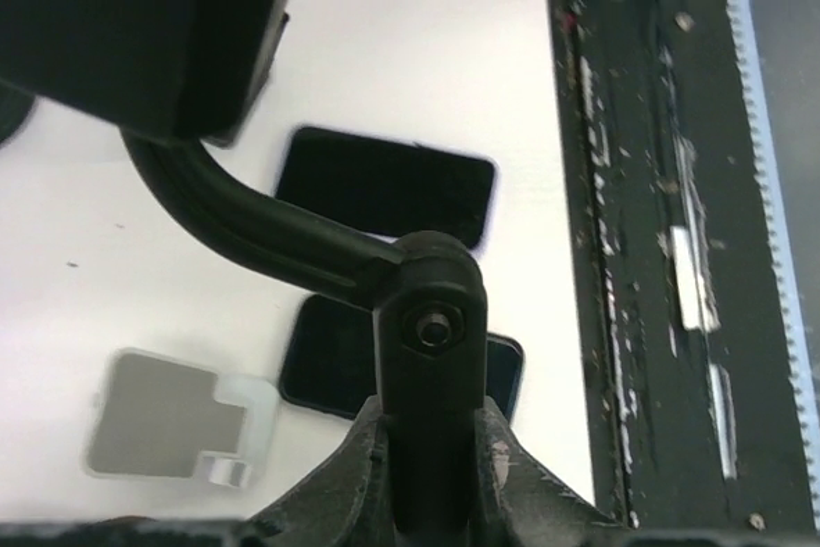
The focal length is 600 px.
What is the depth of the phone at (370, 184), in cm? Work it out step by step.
Real size ≈ 14.3 cm
Edges: (283, 167), (487, 208)
Size in pixels = √((487 - 283)² + (208 - 167)²) = 208 px
Distance from the camera = focal length · real size / size in pixels = 600 · 14.3 / 208 = 41.2 cm
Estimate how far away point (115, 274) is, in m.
0.409
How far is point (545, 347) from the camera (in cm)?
39.7
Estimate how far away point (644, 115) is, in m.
0.426
